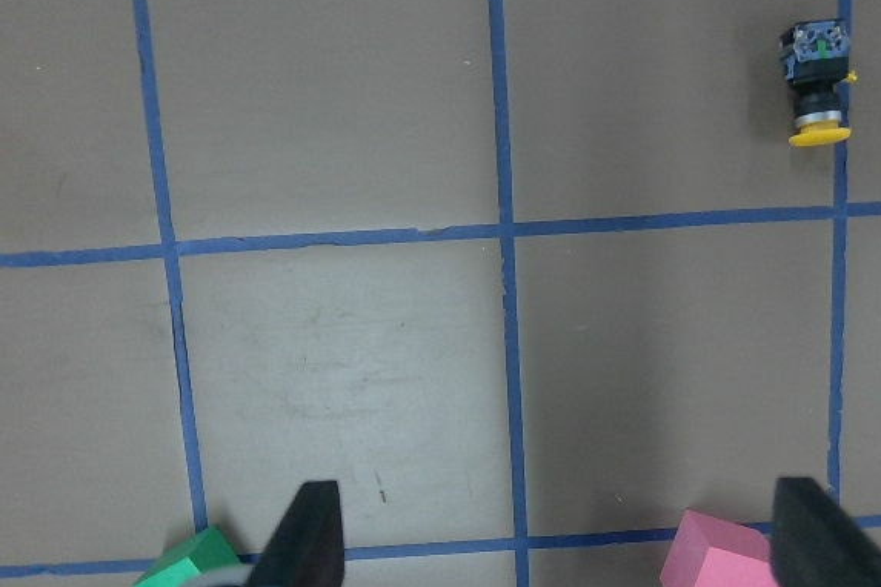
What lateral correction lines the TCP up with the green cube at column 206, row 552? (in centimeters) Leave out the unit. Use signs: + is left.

23.1

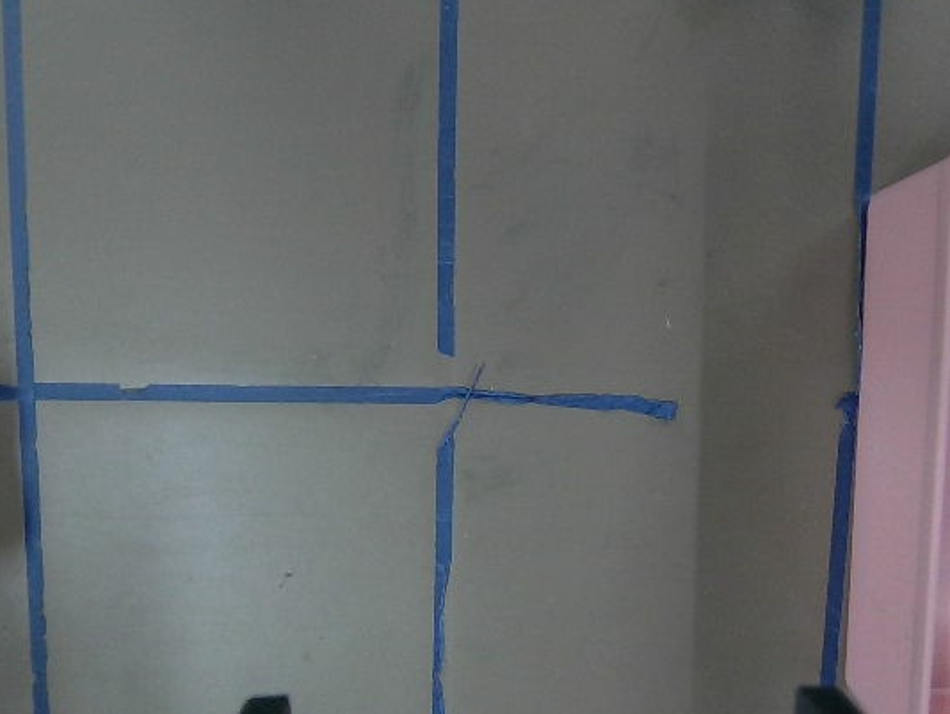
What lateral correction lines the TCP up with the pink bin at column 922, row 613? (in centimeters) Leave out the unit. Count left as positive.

-20.3

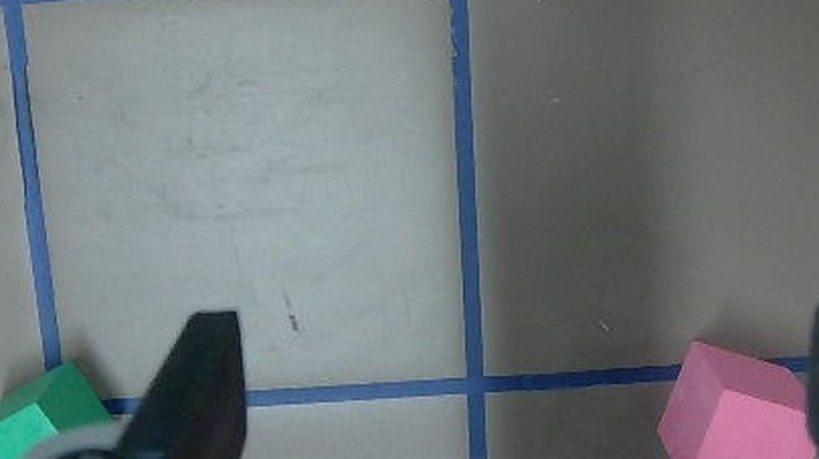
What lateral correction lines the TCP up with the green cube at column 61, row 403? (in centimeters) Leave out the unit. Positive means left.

23.0

